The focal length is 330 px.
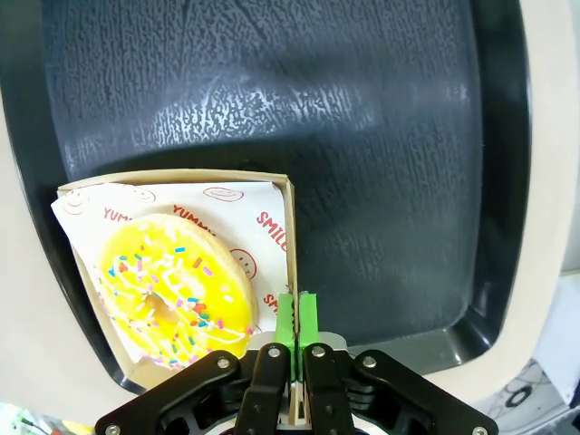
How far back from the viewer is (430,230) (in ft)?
0.612

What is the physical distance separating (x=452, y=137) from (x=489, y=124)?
0.025m

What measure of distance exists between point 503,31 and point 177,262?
20.4 cm

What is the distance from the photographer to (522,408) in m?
1.654

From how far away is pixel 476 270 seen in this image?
0.198m

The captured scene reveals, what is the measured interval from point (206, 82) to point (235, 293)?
10.4 cm

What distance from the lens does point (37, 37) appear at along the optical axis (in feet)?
0.428

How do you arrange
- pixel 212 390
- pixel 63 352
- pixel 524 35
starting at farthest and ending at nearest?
pixel 63 352
pixel 524 35
pixel 212 390

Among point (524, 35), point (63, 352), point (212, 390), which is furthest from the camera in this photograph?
point (63, 352)

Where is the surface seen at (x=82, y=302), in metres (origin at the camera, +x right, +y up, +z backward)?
(-0.137, -0.050, -0.182)

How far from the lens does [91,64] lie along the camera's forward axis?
0.143m

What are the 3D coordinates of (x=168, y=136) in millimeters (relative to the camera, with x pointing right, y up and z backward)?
(-65, 47, -161)

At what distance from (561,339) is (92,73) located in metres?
1.877

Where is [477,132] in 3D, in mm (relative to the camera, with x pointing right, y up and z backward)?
(107, 53, -163)

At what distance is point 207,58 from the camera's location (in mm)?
146

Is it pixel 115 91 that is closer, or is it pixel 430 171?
pixel 115 91

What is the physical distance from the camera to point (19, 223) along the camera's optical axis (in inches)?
7.26

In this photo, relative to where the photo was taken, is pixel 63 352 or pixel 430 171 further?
pixel 63 352

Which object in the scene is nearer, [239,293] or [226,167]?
[239,293]

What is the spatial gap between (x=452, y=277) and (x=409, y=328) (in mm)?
48

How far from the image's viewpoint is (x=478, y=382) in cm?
25.7

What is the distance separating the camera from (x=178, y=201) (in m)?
0.143

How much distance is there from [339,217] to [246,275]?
6.3 cm
